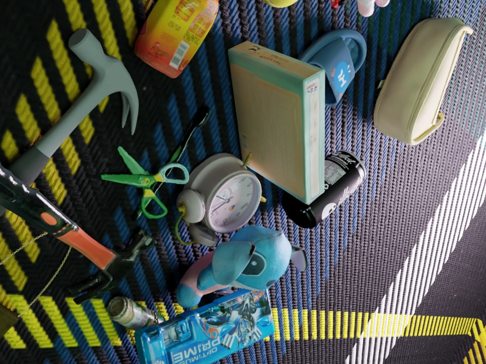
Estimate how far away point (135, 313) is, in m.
0.760
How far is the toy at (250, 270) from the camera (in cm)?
80.2
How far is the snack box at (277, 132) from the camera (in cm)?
69.9
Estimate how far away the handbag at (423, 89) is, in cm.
96.0
